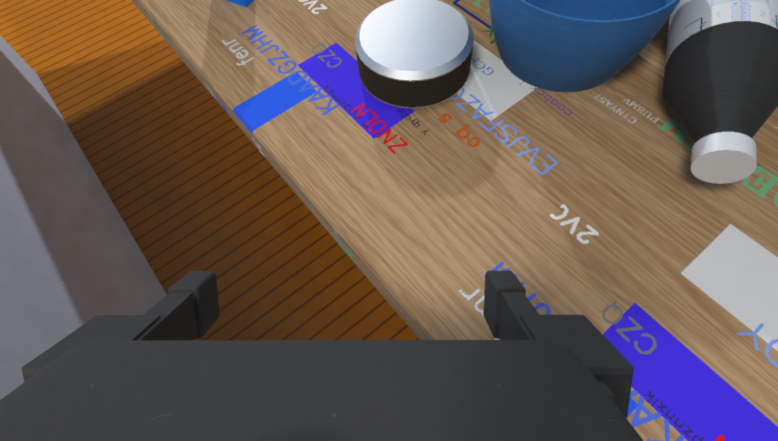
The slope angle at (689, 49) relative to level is 60°.
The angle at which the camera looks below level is 61°.
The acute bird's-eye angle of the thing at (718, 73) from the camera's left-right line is 71°.
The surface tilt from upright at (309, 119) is 90°.
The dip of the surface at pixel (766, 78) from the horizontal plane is 33°.
